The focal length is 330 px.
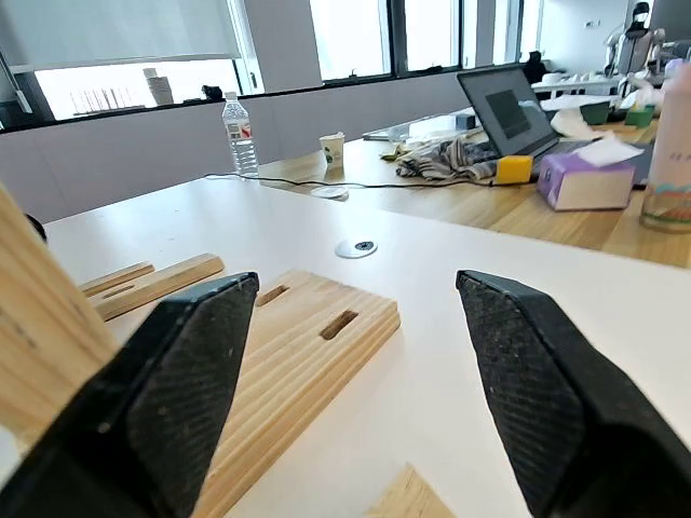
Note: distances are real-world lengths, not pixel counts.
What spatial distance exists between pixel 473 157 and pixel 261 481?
0.769m

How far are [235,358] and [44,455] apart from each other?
0.044 meters

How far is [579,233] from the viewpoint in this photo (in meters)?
0.442

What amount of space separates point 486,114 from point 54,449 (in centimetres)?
83.0

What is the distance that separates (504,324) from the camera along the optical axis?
0.073 m

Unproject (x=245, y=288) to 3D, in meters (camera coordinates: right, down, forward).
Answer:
(-0.031, 0.005, 0.094)

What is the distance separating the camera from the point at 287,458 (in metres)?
0.200

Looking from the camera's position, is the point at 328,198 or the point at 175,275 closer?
the point at 175,275

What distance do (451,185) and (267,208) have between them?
0.389 metres

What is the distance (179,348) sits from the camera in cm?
6.1

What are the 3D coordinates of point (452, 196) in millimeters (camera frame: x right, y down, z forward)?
(193, -139, 628)

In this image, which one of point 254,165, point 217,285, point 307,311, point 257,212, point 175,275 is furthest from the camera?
point 254,165

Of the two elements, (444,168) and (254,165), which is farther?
(254,165)

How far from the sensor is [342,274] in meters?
0.403

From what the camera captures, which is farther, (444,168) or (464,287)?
(444,168)

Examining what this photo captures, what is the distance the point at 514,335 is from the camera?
0.228 ft

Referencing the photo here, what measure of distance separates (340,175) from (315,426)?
0.771 metres

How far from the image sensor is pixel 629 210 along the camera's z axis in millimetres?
476

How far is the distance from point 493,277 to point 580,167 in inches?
20.28

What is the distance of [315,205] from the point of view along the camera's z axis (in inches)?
25.65

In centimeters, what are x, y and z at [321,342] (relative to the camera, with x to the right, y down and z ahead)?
(-2.3, 5.5, 24.6)

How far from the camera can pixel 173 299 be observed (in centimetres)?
7.0

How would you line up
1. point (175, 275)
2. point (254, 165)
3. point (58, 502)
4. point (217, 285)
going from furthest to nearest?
point (254, 165), point (175, 275), point (217, 285), point (58, 502)
